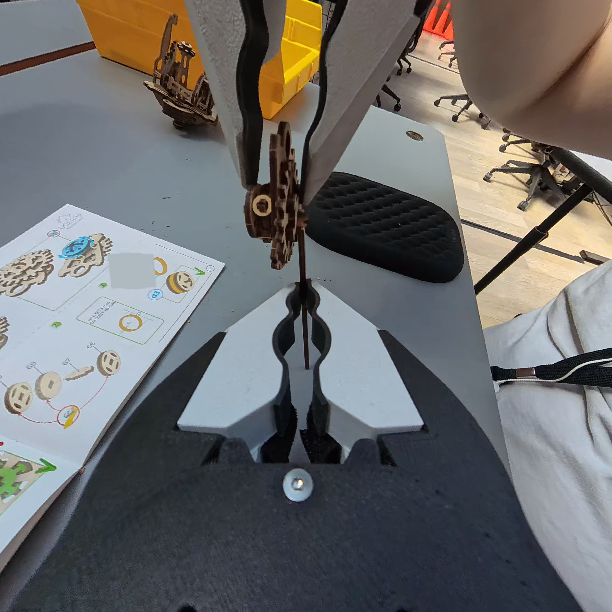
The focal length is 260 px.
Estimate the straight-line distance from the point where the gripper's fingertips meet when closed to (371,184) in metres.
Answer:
0.220

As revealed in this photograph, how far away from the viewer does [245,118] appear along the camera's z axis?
0.091 metres

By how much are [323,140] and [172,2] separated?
0.399m

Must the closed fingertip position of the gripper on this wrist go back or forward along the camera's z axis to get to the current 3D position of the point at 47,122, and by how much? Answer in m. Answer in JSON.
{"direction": "forward", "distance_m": 0.118}

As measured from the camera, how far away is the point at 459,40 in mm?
220

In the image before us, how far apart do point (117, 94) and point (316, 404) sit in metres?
0.465

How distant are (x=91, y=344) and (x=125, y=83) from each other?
39.4 centimetres

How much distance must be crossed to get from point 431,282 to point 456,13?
21.6 centimetres

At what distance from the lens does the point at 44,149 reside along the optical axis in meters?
0.248

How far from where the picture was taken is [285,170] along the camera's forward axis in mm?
101

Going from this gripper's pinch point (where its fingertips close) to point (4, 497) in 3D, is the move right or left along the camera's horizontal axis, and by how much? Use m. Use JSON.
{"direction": "left", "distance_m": 0.130}

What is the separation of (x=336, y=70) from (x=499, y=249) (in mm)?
2069

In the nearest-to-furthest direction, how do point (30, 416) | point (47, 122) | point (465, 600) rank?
point (465, 600) → point (30, 416) → point (47, 122)

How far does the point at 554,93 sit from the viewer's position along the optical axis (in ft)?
0.767

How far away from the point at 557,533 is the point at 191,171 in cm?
45.6

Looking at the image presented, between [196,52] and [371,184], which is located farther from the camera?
[196,52]

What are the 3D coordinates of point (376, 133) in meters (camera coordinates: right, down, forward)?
(0.121, -0.298, 0.443)

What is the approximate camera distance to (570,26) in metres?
0.193

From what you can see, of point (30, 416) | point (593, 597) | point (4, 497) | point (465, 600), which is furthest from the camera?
point (593, 597)

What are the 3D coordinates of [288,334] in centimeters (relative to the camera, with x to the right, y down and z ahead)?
(-0.7, 1.2, 10.5)

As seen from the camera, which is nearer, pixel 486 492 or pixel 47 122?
pixel 486 492

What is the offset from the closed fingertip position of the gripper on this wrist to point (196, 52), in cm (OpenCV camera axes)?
(-14.4, -32.0, 18.5)

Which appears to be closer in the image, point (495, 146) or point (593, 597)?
point (593, 597)

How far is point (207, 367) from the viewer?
81mm

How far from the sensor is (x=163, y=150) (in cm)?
28.8

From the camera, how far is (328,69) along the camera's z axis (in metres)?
0.079

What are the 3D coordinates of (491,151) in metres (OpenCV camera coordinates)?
(1.940, -1.619, 2.692)
